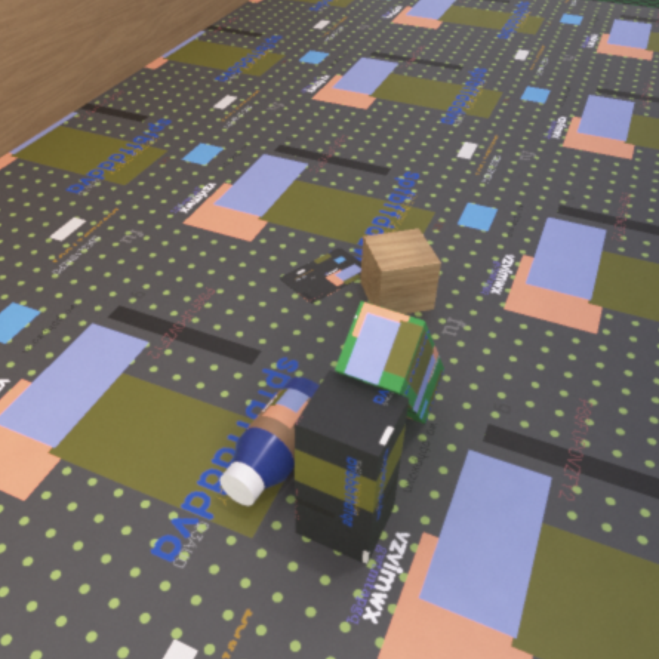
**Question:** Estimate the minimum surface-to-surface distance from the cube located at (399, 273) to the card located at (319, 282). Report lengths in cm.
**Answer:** 0.5 cm.

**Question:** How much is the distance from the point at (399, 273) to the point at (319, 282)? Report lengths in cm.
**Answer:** 10.4 cm.

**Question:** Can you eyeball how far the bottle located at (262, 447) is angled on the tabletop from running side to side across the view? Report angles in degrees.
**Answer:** 60 degrees.

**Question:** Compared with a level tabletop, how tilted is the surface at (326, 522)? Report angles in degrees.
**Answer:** 90 degrees.

